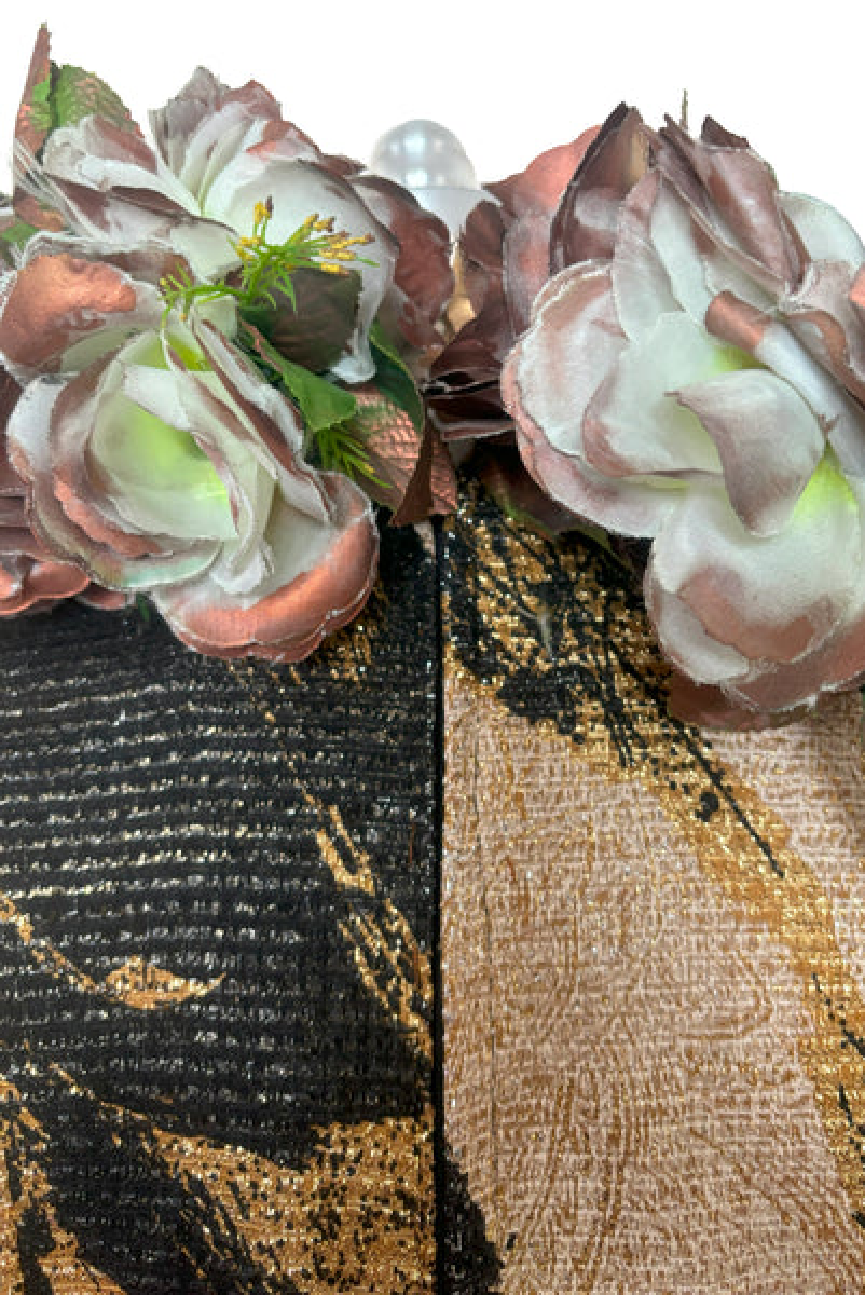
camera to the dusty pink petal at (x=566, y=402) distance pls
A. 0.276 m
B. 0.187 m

A.

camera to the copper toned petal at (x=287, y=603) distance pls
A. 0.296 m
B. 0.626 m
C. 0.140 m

A.

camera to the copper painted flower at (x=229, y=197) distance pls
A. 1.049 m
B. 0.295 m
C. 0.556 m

B.

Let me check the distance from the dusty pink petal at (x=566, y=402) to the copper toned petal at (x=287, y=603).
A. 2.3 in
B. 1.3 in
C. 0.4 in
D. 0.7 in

A.

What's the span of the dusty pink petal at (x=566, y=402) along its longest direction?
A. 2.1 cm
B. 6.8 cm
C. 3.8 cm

C.

